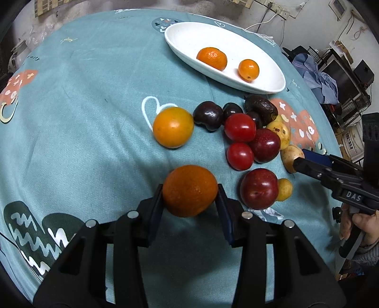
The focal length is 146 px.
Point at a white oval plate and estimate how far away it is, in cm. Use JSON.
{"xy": [272, 83], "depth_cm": 23.1}
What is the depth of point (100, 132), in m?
0.126
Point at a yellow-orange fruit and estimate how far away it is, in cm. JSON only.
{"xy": [173, 127], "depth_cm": 12.0}
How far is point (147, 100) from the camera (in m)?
0.158
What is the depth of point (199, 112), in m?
0.147
